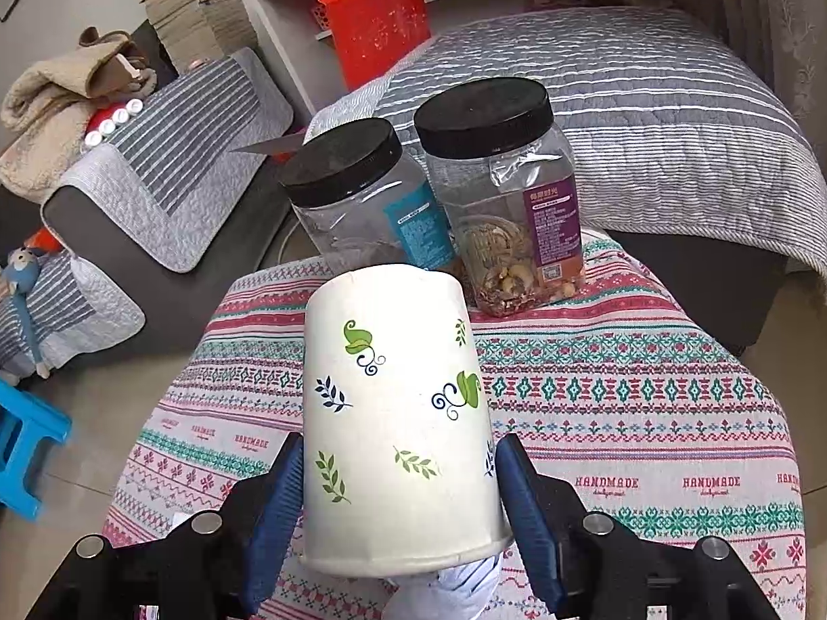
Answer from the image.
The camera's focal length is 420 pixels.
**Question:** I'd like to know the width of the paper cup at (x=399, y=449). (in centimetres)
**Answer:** 5.1

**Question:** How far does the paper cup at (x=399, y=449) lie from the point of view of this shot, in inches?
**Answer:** 3.9

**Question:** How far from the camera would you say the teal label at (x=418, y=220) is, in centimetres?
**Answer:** 29.7

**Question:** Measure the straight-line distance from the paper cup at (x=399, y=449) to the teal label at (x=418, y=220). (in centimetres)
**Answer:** 22.8

